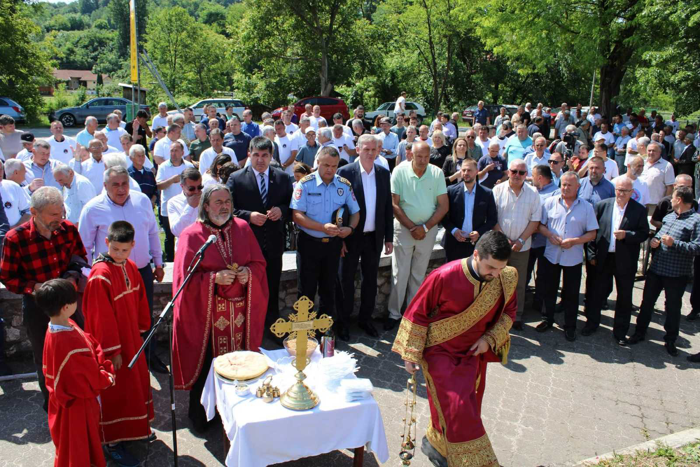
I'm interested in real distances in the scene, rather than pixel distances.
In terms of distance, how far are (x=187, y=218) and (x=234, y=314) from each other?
1.51 m

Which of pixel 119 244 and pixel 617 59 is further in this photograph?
pixel 617 59

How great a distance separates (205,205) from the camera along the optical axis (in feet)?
15.0

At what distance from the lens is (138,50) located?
15219 mm

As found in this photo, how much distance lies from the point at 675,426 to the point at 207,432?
4.12m

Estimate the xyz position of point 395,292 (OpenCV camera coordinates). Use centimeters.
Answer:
(55, 72, 691)

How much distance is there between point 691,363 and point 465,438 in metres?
3.87

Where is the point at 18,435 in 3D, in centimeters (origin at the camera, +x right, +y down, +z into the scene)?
(-265, 162, 453)

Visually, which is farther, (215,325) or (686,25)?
(686,25)

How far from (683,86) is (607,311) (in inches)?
452

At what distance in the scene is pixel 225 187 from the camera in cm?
462

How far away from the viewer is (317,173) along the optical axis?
600 cm

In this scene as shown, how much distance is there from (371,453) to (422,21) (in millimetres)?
30836

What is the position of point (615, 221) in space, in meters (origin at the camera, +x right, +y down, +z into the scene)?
(3.16, -0.15, 6.73)

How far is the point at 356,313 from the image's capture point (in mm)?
7133

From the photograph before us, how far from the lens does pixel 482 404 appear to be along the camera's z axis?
5.32 metres

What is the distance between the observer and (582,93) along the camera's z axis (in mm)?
37125

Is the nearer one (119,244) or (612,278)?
(119,244)

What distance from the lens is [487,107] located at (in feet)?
89.5

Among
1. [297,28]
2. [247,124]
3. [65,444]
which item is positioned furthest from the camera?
[297,28]

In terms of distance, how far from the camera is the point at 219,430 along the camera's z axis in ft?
15.4

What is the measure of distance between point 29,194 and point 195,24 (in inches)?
1685

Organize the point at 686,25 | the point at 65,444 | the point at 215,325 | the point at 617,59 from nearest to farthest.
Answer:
1. the point at 65,444
2. the point at 215,325
3. the point at 686,25
4. the point at 617,59
